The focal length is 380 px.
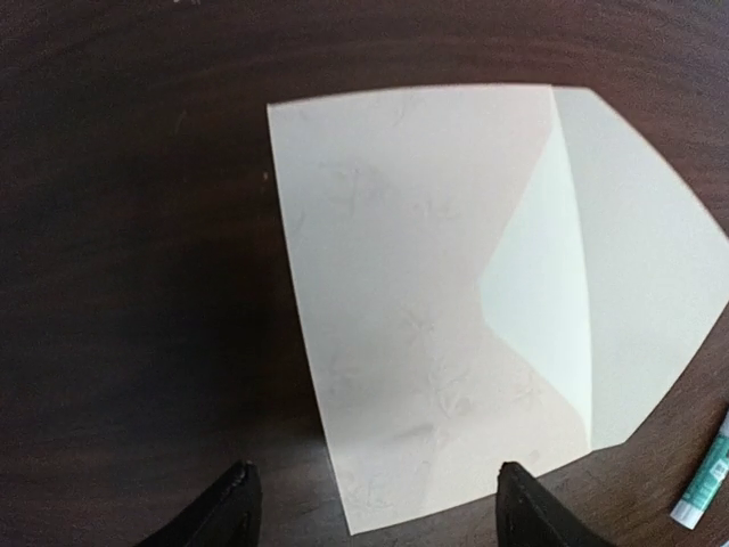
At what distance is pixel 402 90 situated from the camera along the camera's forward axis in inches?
5.04

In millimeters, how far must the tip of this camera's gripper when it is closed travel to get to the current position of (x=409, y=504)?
56

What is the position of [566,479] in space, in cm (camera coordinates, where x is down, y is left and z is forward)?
(9.0, -8.9, 14.7)

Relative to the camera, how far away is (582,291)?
14.2 cm

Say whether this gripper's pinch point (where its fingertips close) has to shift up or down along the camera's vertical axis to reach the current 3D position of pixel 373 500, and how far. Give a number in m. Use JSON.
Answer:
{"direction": "down", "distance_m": 0.031}

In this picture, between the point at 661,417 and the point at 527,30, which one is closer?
the point at 527,30

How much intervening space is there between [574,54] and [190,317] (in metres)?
0.196

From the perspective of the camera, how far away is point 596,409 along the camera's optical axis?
0.147 m

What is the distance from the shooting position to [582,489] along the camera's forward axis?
0.150 m

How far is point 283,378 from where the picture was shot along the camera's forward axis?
5.00 inches

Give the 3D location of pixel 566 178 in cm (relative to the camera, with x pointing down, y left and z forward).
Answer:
(-4.3, -7.8, 13.9)

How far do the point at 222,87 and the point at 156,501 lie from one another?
0.163 m

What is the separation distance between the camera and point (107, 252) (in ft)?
0.379

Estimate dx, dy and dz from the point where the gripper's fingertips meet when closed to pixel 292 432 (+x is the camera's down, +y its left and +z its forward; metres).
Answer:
(0.000, 0.031, 0.035)

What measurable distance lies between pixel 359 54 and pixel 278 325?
103mm

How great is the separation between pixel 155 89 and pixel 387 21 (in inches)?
3.66

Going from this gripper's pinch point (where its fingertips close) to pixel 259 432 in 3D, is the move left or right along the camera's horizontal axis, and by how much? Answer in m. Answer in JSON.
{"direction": "left", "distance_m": 0.043}

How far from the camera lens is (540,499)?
7.0 cm

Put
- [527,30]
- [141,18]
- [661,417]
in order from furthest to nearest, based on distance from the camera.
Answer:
[661,417] > [527,30] > [141,18]

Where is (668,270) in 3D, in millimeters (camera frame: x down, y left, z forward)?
(-7, -144, 150)

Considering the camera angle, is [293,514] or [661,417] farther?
[661,417]

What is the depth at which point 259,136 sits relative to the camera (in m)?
0.122

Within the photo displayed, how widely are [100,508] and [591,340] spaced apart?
0.225 meters

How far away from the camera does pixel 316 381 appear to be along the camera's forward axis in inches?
5.06

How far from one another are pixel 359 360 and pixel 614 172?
0.445ft

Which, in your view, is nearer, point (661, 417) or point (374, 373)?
point (374, 373)

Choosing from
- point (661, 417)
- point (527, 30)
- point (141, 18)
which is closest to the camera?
point (141, 18)
